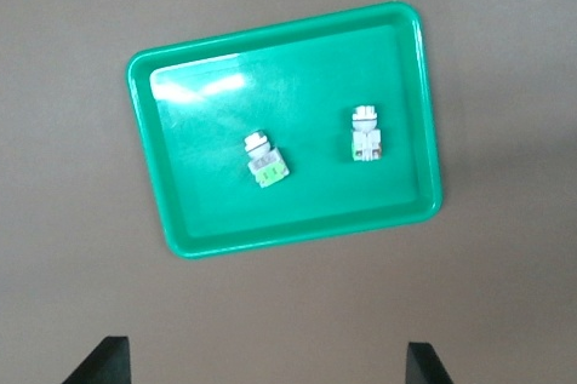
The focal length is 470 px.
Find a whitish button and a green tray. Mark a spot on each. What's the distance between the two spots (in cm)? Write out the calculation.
Whitish button: pixel (365, 133), depth ~ 52.9 cm
Green tray: pixel (210, 210), depth ~ 59.1 cm
Offset across the image ~ 20.6 cm
Depth offset = 59.1 - 52.9 = 6.2 cm
Distance = sqrt(offset across the image**2 + depth offset**2) = sqrt(20.6**2 + 6.2**2) = 21.5 cm
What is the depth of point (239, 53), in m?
0.549
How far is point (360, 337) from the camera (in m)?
0.622
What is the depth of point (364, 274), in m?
0.604
